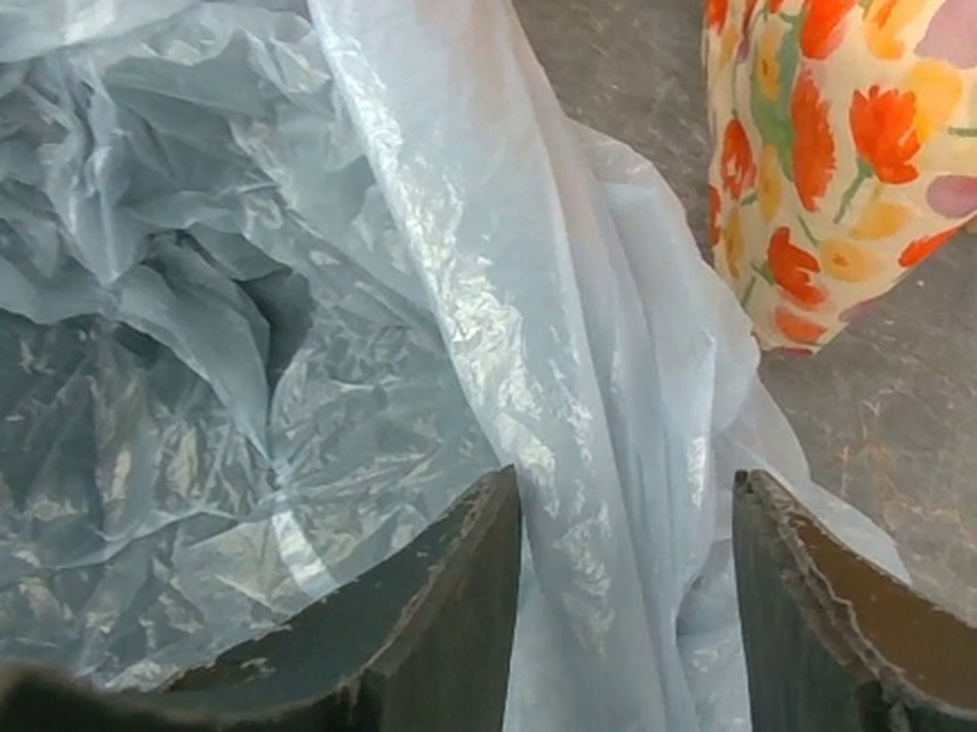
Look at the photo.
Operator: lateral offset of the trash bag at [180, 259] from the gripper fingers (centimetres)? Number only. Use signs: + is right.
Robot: -11.9
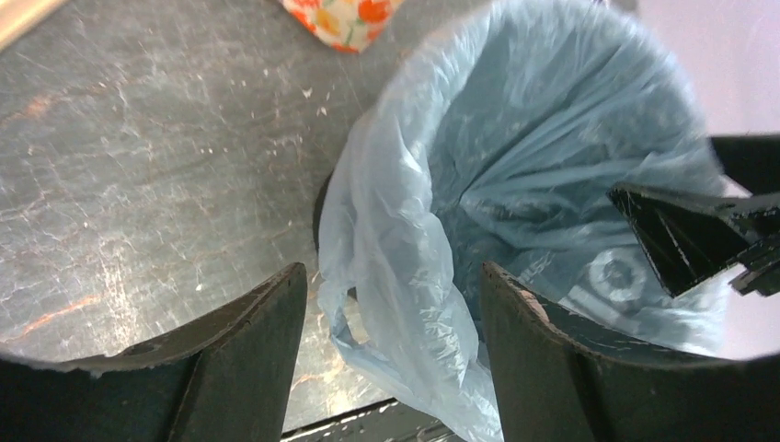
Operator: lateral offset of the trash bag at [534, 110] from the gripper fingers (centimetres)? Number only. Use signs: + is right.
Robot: 10.5
